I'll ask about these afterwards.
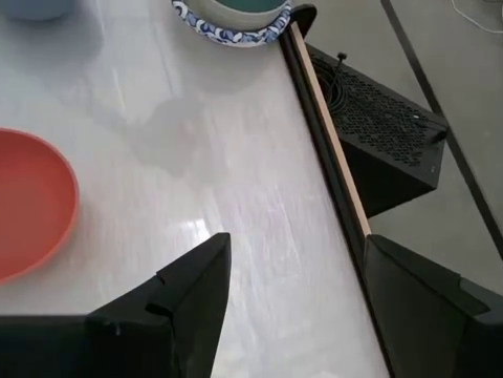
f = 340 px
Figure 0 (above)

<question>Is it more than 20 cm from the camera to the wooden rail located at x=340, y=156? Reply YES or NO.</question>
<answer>YES</answer>
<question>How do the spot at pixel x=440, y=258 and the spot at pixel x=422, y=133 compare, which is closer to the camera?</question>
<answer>spot at pixel x=422, y=133</answer>
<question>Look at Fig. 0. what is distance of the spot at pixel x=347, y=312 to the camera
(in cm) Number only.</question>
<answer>44.1</answer>
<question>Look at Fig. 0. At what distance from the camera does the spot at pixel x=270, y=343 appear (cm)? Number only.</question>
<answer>40.2</answer>
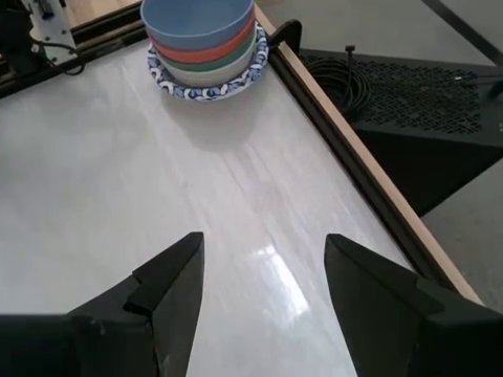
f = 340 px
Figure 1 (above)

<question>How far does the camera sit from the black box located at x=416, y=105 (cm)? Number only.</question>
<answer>83.9</answer>
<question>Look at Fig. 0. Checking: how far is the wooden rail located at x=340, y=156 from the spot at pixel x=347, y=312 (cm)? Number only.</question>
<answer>21.6</answer>
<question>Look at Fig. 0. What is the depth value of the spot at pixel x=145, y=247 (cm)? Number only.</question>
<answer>40.1</answer>
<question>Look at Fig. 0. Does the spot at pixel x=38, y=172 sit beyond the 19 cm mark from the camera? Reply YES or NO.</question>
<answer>YES</answer>
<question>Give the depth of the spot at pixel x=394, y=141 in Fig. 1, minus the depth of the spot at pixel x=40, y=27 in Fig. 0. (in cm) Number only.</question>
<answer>37.8</answer>
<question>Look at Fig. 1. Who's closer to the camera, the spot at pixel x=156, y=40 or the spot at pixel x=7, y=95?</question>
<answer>spot at pixel x=156, y=40</answer>
